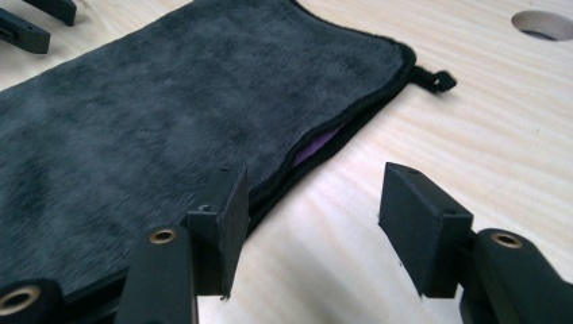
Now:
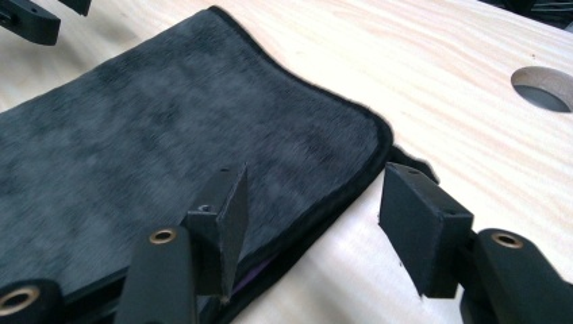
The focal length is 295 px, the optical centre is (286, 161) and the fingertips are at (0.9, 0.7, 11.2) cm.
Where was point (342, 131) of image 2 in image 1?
[373, 54]
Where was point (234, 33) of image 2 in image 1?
out of view
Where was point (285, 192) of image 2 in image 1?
[332, 95]
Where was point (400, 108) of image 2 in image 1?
[418, 43]
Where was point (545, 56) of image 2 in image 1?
[541, 2]
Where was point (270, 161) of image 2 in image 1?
[317, 76]
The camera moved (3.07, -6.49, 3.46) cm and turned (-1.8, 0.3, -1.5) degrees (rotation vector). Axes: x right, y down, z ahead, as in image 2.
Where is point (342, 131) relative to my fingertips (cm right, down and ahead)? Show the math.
Same point in image 1: (373, 54)
Lens distortion: small
With the camera's turn undone = (373, 54) rotated by (1.8, -0.3, 1.5) degrees = (375, 46)
Disparity in y = 46 - 131 = -85 px
Pixels from centre = 46 - 161 = -115 px
Depth = (focal length * move down - pixels from centre * move ahead) / disparity = (295 * (-6.49) - (-115) * 3.46) / (-85) = (-1914.55 - (-397.9)) / (-85) = -1516.65 / (-85) = 17.8 cm
Right of the camera = (x - centre x) * depth / focal length = (342 - 286) * 17.8 / 295 = 3.4 cm
Down from the camera = (y - centre y) * depth / focal length = (131 - 161) * 17.8 / 295 = -1.8 cm
From the fingertips = (right, down, depth) - fingertips = (3.4, -1.8, 17.8) - (0.9, 0.7, 11.2) = (2.5, -2.5, 6.6) cm
If I closed now, would that point be between the fingertips? no
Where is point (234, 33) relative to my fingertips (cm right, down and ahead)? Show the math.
Same point in image 1: out of view, so can't triangulate
Depth: about 22.3 cm
Right of the camera = (x - centre x) * depth / focal length = (234 - 286) * 22.3 / 295 = -3.9 cm
Down from the camera = (y - centre y) * depth / focal length = (33 - 161) * 22.3 / 295 = -9.7 cm
From the fingertips = (right, down, depth) - fingertips = (-3.9, -9.7, 22.3) - (0.9, 0.7, 11.2) = (-4.8, -10.4, 11.1) cm
If I closed now, would that point be between the fingertips? no
